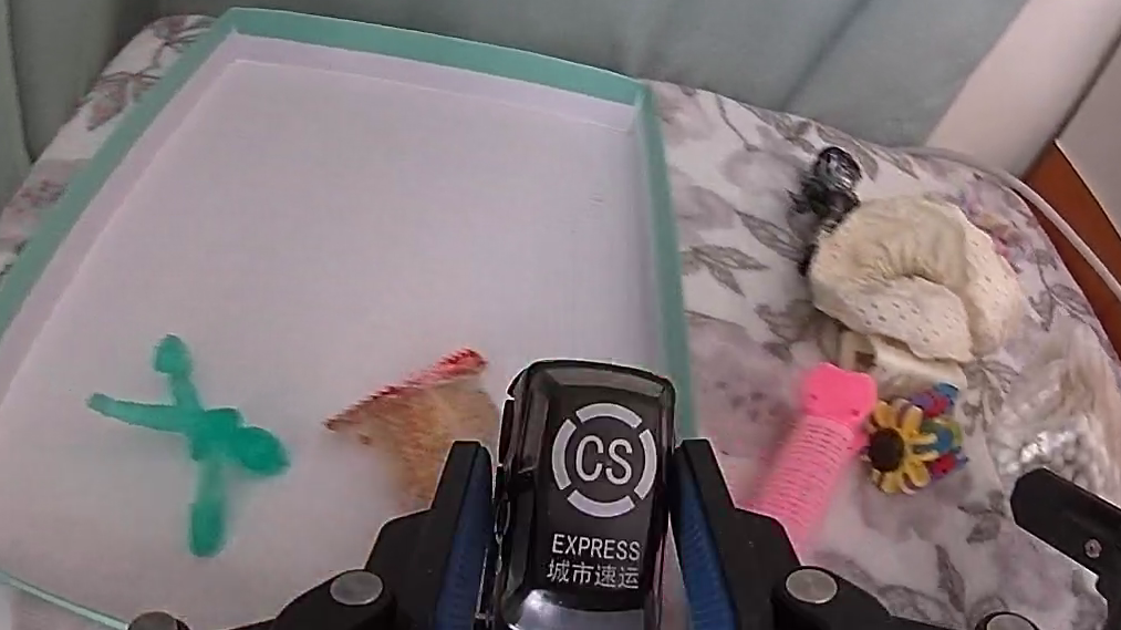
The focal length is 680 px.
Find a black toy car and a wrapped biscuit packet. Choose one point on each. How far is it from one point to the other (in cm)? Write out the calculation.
Black toy car: pixel (582, 543), depth ~ 9.9 cm
Wrapped biscuit packet: pixel (421, 423), depth ~ 18.2 cm
Difference in the image plane ~ 4.3 cm
Depth difference = 18.2 - 9.9 = 8.3 cm
Straight-line distance = sqrt(difference in the image plane**2 + depth difference**2) = sqrt(4.3**2 + 8.3**2) = 9.3 cm
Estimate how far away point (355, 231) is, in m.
0.26
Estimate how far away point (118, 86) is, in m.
0.28
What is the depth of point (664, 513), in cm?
10.5
